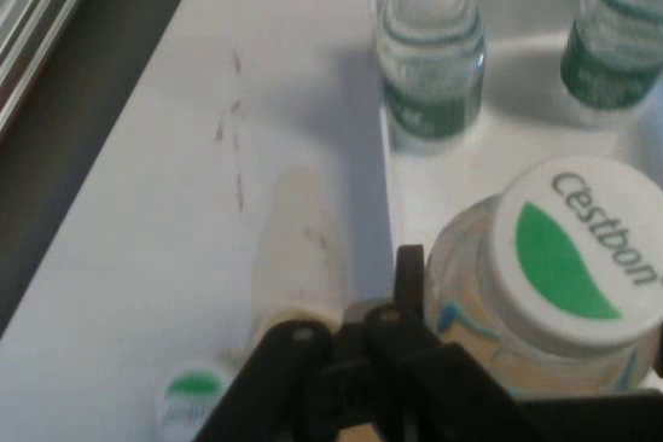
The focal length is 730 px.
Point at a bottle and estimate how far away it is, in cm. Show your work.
Position in the image: (430, 46)
Endpoints: (376, 38), (483, 38)
Apparent size = 483 - 376 = 107 px
Actual size ~ 5.6 cm
Distance = focal length * actual size / apparent size = 730 * 5.6 / 107 = 38.2 cm
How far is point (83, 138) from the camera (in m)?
0.56
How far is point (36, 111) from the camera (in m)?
0.58
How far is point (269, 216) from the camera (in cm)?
49.2
